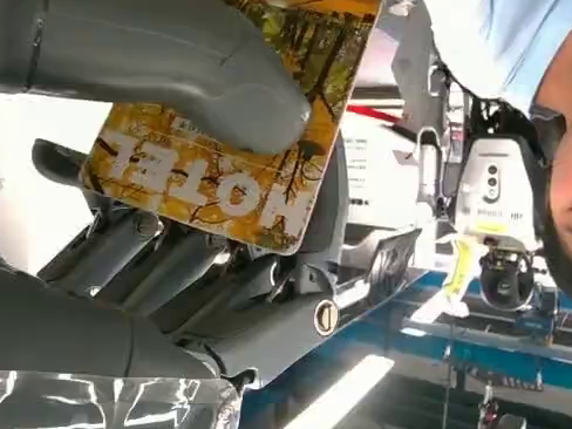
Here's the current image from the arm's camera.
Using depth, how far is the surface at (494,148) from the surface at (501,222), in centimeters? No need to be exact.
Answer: 26cm
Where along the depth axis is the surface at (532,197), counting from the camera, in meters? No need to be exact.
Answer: 1.73m
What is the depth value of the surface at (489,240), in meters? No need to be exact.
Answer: 1.88m
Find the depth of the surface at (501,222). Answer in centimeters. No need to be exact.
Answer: 179cm
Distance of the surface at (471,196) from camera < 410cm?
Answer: Yes
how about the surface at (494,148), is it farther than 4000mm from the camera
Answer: No
